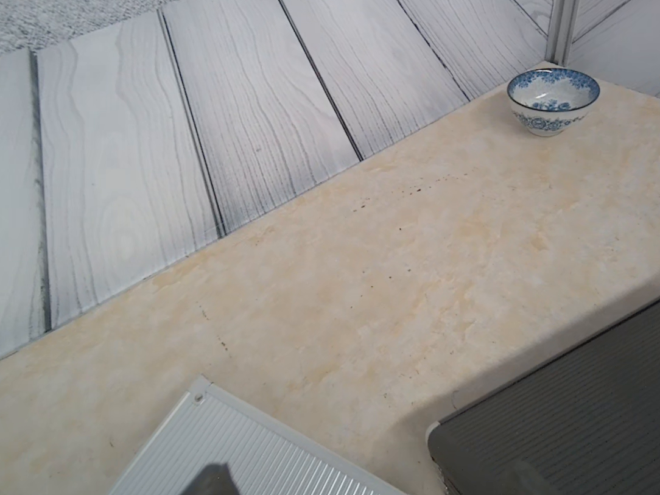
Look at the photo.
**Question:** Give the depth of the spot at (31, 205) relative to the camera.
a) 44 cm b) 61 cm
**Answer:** a

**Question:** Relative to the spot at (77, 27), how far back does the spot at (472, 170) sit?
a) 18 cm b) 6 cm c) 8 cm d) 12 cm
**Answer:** d

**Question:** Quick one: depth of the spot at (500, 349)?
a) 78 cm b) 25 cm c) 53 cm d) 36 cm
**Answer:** d

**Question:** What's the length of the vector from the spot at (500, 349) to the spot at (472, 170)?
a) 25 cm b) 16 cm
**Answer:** a

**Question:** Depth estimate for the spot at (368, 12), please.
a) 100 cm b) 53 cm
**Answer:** b

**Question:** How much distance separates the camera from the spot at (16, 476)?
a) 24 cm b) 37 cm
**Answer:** b

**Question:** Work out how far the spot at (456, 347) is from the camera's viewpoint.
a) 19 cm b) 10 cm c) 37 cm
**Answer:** c

